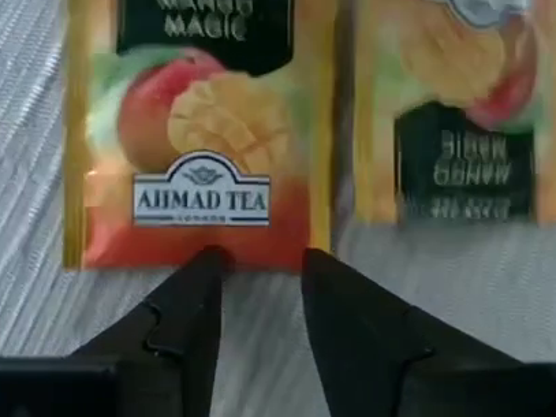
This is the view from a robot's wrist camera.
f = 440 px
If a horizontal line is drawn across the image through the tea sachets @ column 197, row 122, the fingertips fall below it.
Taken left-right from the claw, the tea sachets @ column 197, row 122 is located 0.7 inches to the left.
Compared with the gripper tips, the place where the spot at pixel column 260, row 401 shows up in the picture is lower.
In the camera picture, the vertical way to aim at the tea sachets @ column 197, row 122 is up.
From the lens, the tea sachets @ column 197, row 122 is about 4.2 inches away.
